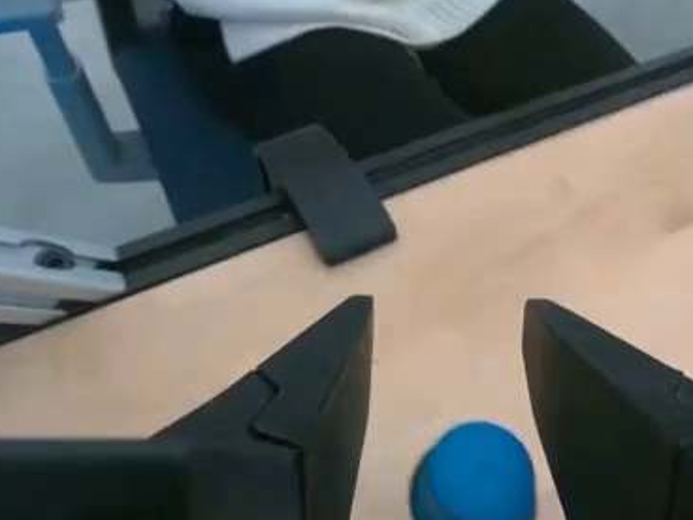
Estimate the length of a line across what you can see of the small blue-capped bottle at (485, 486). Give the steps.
True size ≈ 1.8 cm
Opposite edges: (411, 486), (533, 486)
Size in pixels = 533 - 411 = 122 px
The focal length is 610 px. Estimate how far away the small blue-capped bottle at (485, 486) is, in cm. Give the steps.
Distance = focal length * true size / size in pixels = 610 * 1.8 / 122 = 9.0 cm
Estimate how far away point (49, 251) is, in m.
0.178
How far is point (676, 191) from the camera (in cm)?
21.4
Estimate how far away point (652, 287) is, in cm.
18.7
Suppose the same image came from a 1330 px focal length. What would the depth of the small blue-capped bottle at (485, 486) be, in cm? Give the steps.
Distance = focal length * true size / size in pixels = 1330 * 1.8 / 122 = 19.6 cm
